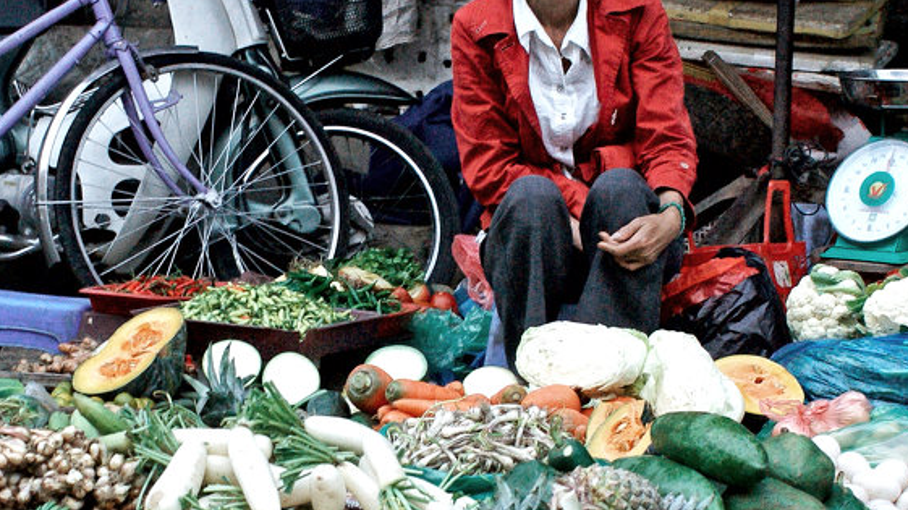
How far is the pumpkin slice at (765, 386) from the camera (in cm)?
478.5
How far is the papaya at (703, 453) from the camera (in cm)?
355.9
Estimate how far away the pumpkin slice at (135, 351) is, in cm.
469.9
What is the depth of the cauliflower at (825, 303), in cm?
519.1
